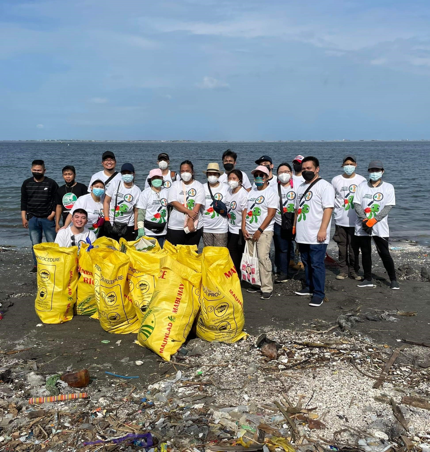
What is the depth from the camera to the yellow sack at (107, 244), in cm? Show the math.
Opposite edges: (92, 244), (119, 247)
Actual size across the line of sight ≈ 32.5 cm
Size in the image = √((119 − 92)² + (247 − 244)²) = 27 px
Focal length ≈ 410 px
Distance from the camera = focal length × actual size ÷ size in the image = 410 × 32.5 ÷ 27 = 493.5 cm
